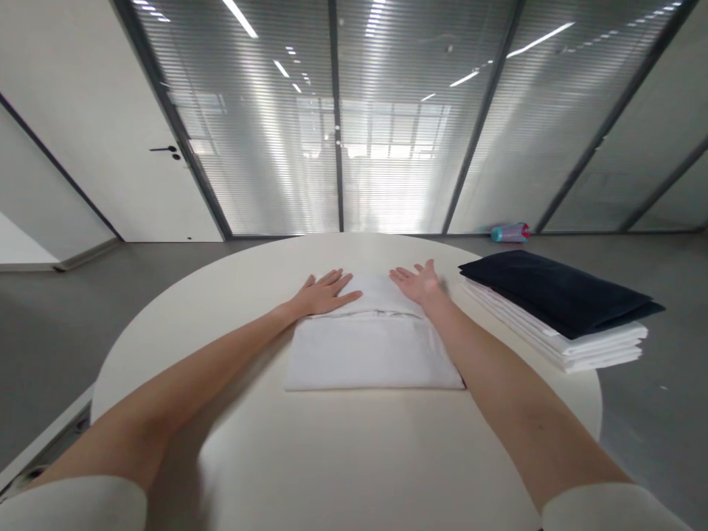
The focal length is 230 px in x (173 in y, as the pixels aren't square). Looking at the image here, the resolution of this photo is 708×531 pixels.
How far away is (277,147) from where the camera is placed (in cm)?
354.7

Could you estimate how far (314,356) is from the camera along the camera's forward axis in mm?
331

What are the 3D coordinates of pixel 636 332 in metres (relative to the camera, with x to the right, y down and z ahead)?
(0.417, 0.131, 0.323)

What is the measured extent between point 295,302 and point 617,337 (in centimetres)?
49.4

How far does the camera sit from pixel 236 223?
4168 mm

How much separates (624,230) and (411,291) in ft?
14.266

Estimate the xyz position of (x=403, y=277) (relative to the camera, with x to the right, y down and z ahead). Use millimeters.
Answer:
(112, 35, 517)

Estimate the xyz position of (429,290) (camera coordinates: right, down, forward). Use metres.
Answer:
(0.141, 0.061, 0.427)

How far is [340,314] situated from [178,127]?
212.4 centimetres

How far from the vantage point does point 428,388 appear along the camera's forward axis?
28.9cm

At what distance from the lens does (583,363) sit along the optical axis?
317 millimetres

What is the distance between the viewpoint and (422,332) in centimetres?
36.7

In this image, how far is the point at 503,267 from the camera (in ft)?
1.315

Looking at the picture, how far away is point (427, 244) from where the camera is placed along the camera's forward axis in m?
0.731

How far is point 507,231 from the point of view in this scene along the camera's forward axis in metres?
2.270
